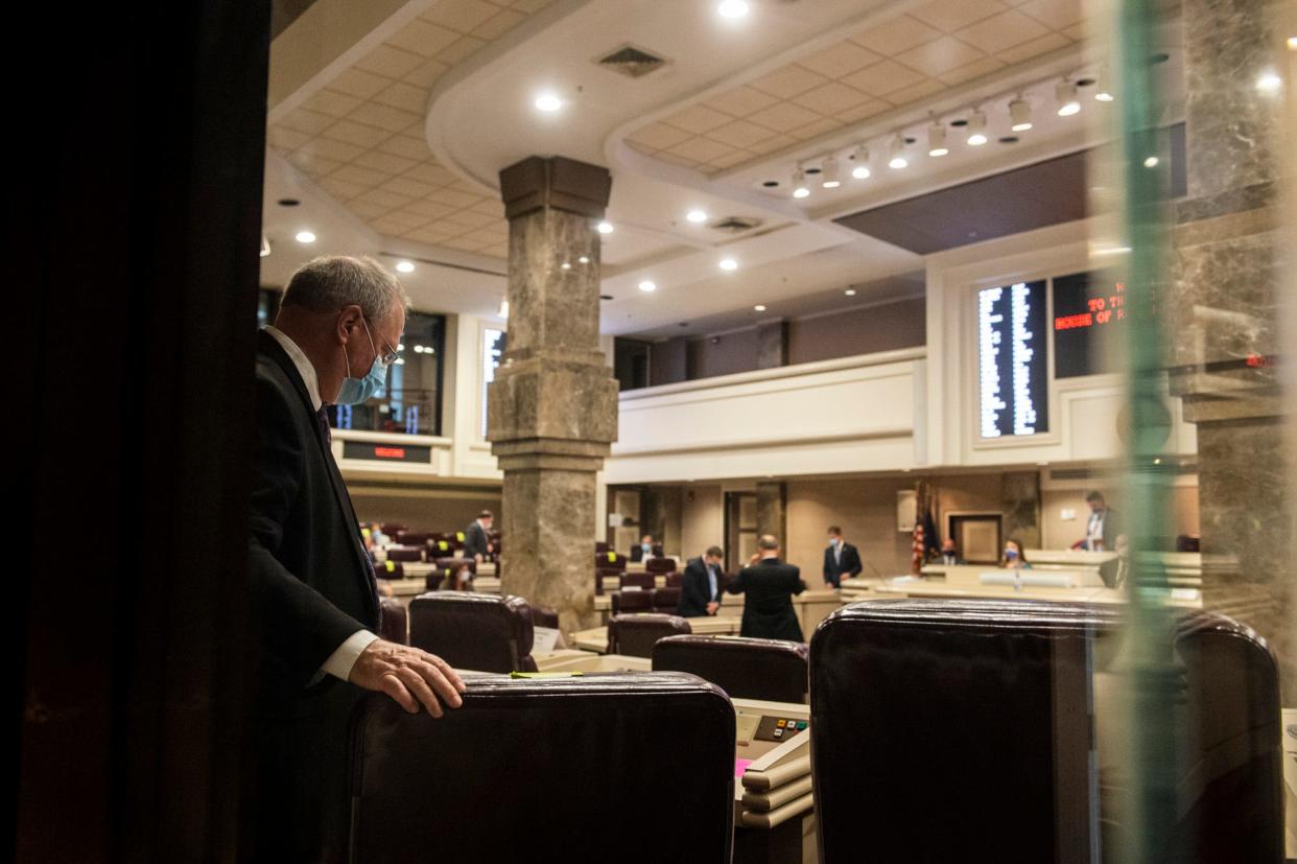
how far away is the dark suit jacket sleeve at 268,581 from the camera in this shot approximately 2.61 m
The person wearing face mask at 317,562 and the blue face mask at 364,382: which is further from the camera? the blue face mask
